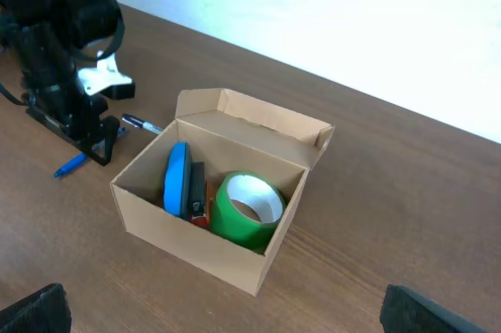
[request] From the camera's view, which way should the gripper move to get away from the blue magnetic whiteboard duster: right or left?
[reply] right
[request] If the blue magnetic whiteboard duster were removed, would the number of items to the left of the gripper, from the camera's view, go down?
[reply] yes
